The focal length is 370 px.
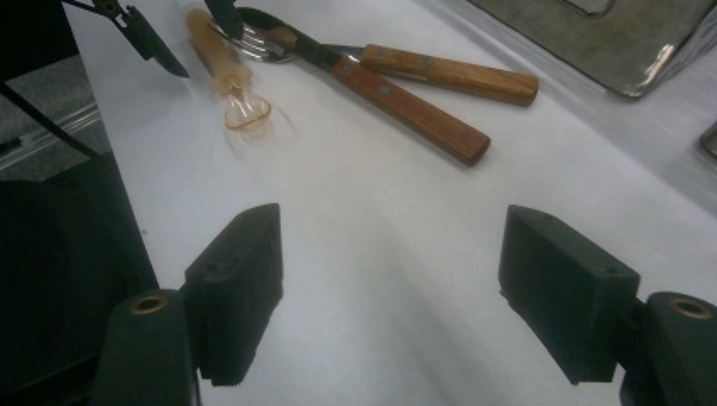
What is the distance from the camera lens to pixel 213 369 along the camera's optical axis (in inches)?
2.71

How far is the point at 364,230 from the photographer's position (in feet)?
0.560

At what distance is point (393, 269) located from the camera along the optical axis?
0.526ft

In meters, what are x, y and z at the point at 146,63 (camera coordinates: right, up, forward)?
(-0.143, 0.096, 0.248)

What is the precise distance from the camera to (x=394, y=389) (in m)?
0.138

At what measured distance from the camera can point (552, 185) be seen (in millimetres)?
171

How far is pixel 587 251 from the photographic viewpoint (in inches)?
2.86

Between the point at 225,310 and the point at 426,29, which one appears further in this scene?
the point at 426,29

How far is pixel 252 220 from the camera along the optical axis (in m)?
0.090

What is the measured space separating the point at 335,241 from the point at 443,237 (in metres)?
0.049

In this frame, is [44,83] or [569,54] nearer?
[569,54]

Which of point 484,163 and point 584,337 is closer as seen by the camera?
point 584,337

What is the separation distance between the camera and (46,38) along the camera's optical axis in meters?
1.162

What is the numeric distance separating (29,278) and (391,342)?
0.677ft

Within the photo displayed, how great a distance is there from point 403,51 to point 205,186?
0.133m

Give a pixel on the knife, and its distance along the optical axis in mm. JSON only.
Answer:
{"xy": [406, 105], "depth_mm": 188}

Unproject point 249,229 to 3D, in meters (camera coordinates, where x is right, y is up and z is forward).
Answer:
(-0.025, -0.006, 0.086)

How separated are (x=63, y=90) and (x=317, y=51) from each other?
1.487 meters
